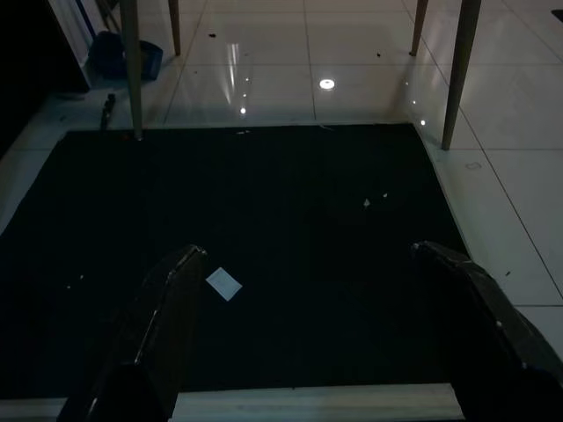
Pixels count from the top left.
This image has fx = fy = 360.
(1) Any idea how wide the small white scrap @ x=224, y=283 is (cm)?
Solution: about 5.0 centimetres
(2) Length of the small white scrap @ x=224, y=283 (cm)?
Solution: about 7.7 centimetres
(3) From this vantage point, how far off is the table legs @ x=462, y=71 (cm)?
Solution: about 100.9 centimetres
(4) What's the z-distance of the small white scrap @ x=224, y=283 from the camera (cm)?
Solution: about 87.9 centimetres
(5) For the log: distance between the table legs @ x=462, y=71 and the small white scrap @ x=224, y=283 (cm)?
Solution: about 86.4 centimetres
